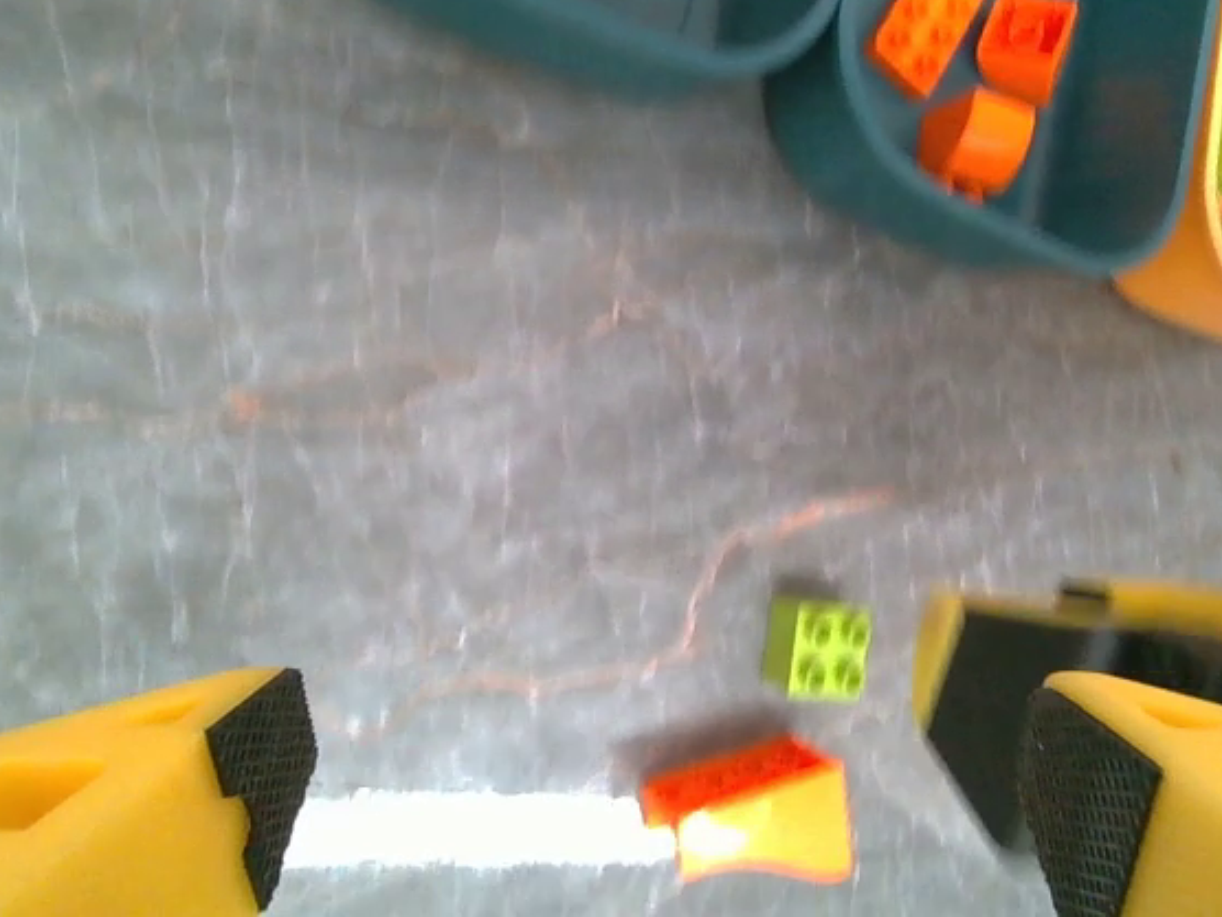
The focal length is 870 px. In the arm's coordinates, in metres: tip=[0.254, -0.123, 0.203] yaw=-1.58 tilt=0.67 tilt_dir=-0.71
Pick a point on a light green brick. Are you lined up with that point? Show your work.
Light green brick: pixel (820, 641)
Going straight down, the gripper lands at: (390, 531)
Error right in the image ≈ 0.145 m
Error up in the image ≈ -0.046 m
Image right, in the arm's axes = (cos(yaw), sin(yaw)) = (cos(-1.58), sin(-1.58)) = (-0.009, -1.000)
Image up, in the arm's axes = (-sin(yaw), cos(yaw)) = (1.000, -0.009)
Move = error right · image right + error up · image up = 0.145 · (-0.009, -1.000) + (-0.046) · (1.000, -0.009) = (-0.047, -0.145) m
New position = tip + move = (0.254, -0.123) + (-0.047, -0.145) = (0.207, -0.268) m
Distance to move = √((-0.047)² + (-0.145)²) = 0.152 m
Lined up (within 0.02 m)? 0.152 ≥ 0.02, so no
